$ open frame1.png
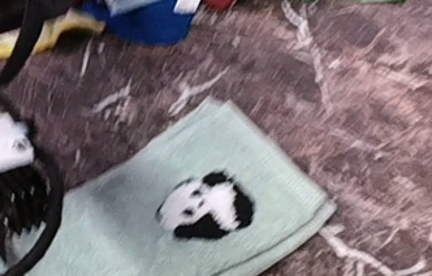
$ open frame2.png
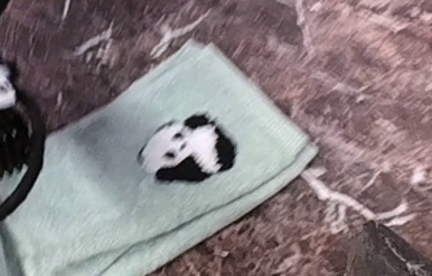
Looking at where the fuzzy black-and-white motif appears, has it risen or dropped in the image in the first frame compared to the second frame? dropped
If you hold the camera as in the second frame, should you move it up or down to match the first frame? up
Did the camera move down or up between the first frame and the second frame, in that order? down
